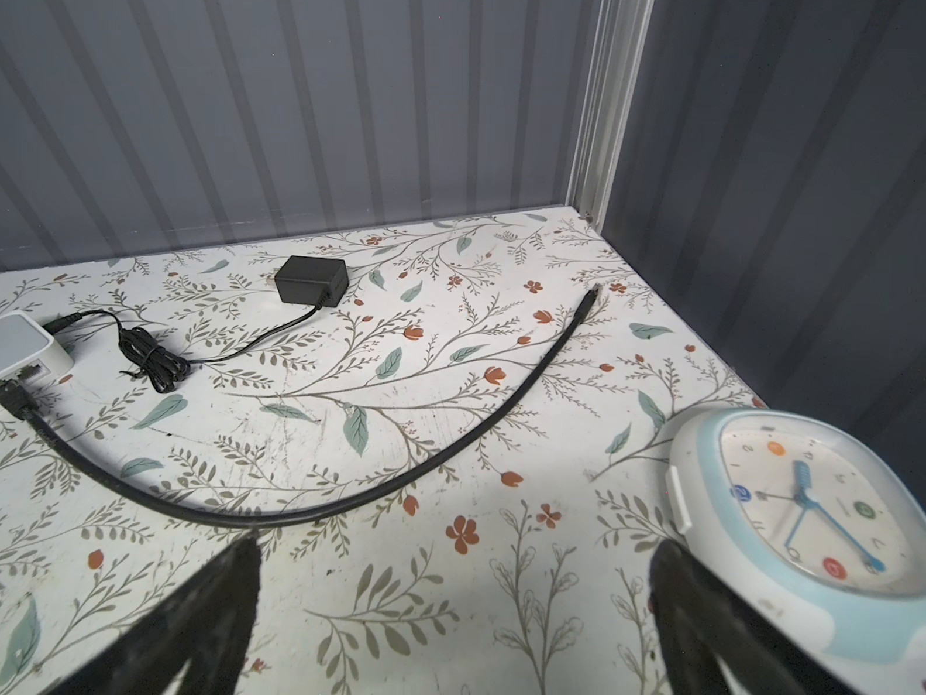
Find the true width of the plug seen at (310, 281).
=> 0.04 metres.
